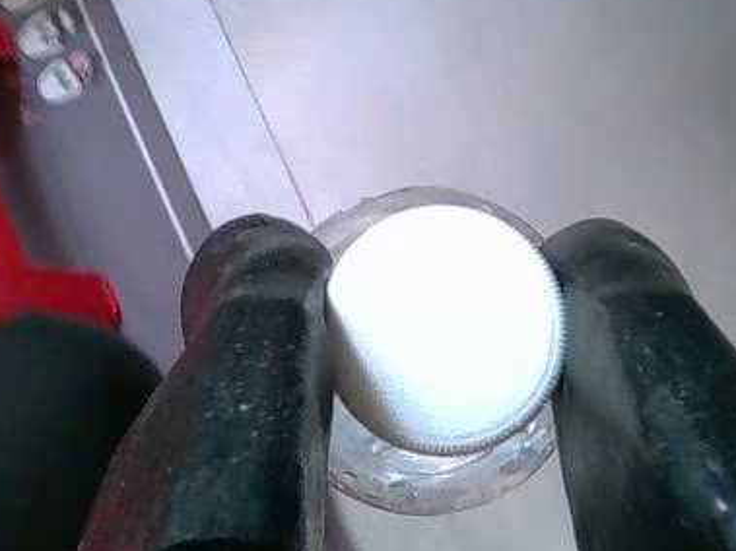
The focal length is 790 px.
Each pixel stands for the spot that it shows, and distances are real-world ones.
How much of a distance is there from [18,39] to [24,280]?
0.27 m

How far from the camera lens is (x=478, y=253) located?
0.09 m

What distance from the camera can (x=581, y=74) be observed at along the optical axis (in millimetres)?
663

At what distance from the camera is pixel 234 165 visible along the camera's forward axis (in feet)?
2.40

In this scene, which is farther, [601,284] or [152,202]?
[152,202]

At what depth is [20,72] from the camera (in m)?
0.78

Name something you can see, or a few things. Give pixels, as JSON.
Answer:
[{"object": "small clear water bottle", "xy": [445, 326]}]

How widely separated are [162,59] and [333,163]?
0.20 metres

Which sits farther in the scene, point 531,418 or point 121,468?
point 531,418

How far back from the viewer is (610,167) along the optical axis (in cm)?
65.9

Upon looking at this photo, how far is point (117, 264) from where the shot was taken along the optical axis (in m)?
0.76

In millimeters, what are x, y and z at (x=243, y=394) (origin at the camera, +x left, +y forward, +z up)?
(10, 63, -9)

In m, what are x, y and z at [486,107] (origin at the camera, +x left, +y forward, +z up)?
(-0.103, 0.680, 0.146)

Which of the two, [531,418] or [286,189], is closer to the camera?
[531,418]

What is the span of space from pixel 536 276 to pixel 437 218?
13 mm

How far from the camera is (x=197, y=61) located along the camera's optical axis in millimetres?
738

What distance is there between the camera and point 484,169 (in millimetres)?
681

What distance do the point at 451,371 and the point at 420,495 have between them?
1.30 inches
